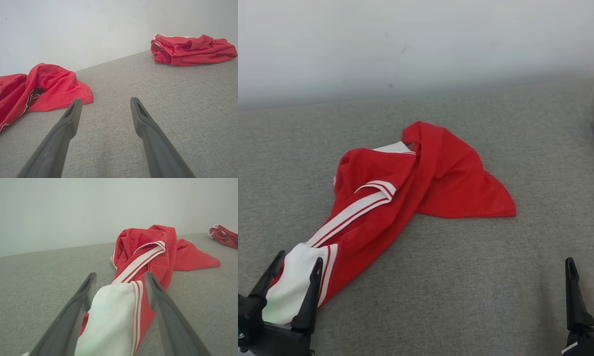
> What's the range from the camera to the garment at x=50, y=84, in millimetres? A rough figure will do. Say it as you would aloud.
two hundred sixty-nine millimetres
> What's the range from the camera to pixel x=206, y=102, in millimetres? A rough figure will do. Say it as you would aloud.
one hundred ninety-three millimetres
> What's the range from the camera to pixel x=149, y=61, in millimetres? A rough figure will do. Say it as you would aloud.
three hundred fifty-one millimetres
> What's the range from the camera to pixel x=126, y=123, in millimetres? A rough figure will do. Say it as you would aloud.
one hundred eighty-six millimetres
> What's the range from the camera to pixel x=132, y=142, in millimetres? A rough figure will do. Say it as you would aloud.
one hundred sixty millimetres
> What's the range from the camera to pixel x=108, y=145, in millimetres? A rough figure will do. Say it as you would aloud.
one hundred sixty-two millimetres
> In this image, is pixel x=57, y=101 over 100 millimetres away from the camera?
yes
